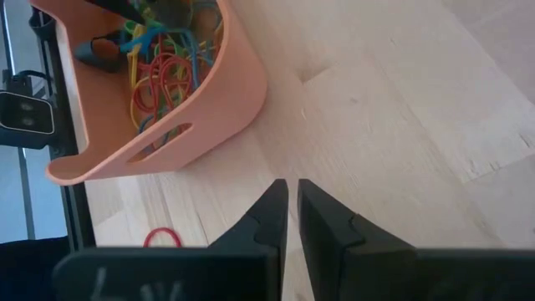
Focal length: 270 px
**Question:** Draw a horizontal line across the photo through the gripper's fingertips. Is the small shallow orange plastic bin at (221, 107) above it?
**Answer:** Yes.

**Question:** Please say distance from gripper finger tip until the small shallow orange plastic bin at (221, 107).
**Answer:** 2.6 in.

